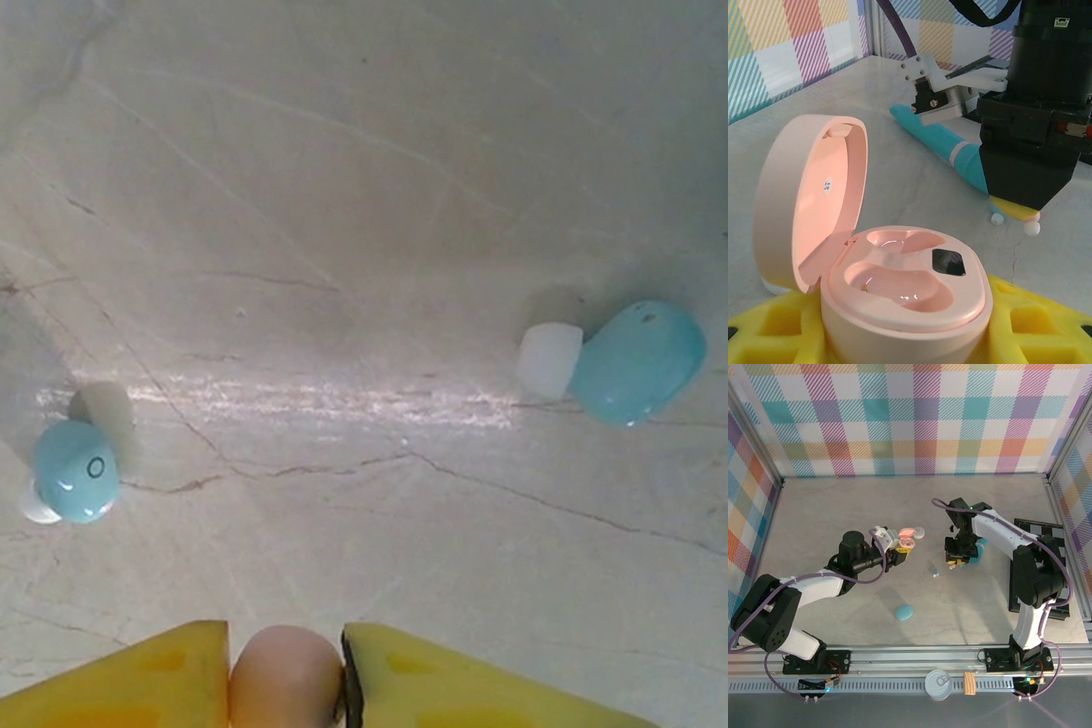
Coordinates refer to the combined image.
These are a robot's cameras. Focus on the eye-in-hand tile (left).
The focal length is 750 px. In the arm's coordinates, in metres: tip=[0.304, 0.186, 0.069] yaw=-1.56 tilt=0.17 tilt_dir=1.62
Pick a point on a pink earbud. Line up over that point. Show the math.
Pink earbud: pixel (284, 706)
Going straight down, the gripper lands at: (286, 660)
Error right in the image ≈ 0.001 m
Error up in the image ≈ 0.001 m
Image right, in the arm's axes = (cos(yaw), sin(yaw)) = (cos(-1.56), sin(-1.56)) = (0.011, -1.000)
Image up, in the arm's axes = (-sin(yaw), cos(yaw)) = (1.000, 0.011)
Move = error right × image right + error up × image up = 0.001 × (0.011, -1.000) + 0.001 × (1.000, 0.011) = (0.001, -0.001) m
Target = tip + move = (0.304, 0.186) + (0.001, -0.001) = (0.305, 0.185) m
Distance to move = √(0.001² + (-0.001)²) = 0.001 m
Lined up before the move (within 0.02 m)? 0.001 < 0.02, so yes
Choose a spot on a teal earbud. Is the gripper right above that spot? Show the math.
Teal earbud: pixel (76, 473)
Going straight down, the gripper lands at: (286, 660)
Error right in the image ≈ -0.049 m
Error up in the image ≈ -0.006 m (measured in the arm's xy plane; from this camera angle, the point appears above the landing spot)
Image right, in the arm's axes = (cos(yaw), sin(yaw)) = (cos(-1.56), sin(-1.56)) = (0.011, -1.000)
Image up, in the arm's axes = (-sin(yaw), cos(yaw)) = (1.000, 0.011)
Move = error right × image right + error up × image up = -0.049 × (0.011, -1.000) + (-0.006) × (1.000, 0.011) = (-0.007, 0.049) m
Target = tip + move = (0.304, 0.186) + (-0.007, 0.049) = (0.297, 0.235) m
Distance to move = √((-0.007)² + 0.049²) = 0.049 m
Lined up (within 0.02 m)? 0.049 ≥ 0.02, so no
